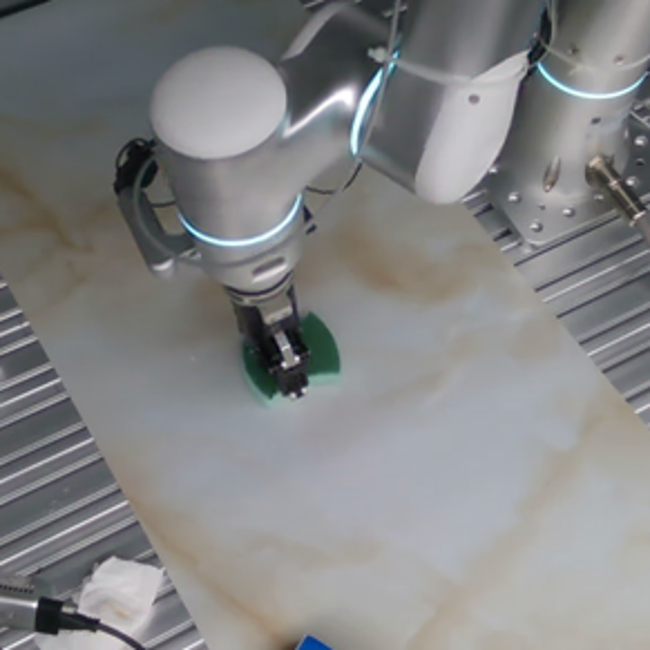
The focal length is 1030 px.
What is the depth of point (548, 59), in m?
1.07
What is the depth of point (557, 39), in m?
1.04
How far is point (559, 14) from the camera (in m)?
1.02
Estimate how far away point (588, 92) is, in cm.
107.4
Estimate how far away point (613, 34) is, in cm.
100.1
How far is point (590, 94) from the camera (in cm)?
107.6
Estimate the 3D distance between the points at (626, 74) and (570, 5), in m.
0.10
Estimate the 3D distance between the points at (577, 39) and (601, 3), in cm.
5.1
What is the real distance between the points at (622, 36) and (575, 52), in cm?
5.1
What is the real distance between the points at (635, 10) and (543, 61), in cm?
12.8
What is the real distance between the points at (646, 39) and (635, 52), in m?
0.02
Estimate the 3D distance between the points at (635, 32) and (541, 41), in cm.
10.6
